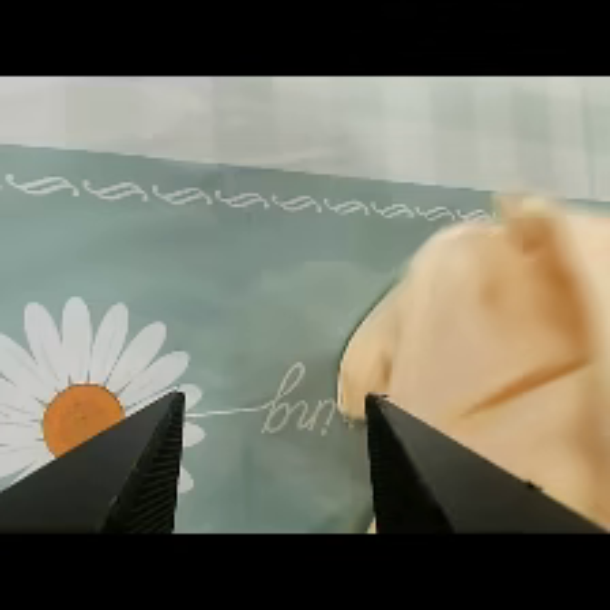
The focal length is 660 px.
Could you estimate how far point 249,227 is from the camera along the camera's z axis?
357 millimetres

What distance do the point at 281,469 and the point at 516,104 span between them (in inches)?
12.13

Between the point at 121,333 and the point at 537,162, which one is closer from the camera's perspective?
the point at 121,333

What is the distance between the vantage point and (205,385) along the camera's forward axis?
13.30 inches

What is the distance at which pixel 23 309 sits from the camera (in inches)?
11.75

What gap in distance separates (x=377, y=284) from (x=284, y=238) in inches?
2.65

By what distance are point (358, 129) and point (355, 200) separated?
0.04 meters

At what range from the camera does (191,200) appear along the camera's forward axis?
0.34 m

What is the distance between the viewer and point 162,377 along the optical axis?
0.33m

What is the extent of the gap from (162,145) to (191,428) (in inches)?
5.75

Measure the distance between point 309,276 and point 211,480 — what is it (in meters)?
0.12

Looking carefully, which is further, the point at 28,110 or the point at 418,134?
the point at 418,134

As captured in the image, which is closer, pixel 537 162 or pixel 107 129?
pixel 107 129

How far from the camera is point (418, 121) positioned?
1.383 feet

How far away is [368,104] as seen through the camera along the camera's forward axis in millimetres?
404

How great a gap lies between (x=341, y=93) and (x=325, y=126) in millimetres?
25

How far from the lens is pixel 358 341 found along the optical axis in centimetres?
38.3

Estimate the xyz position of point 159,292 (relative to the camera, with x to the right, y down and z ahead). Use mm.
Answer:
(-63, -12, 330)

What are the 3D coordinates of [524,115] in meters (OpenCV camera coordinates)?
(0.172, -0.144, 0.469)

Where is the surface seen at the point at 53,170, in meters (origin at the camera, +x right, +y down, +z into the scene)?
(-0.110, -0.069, 0.310)

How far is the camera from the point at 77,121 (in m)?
0.32
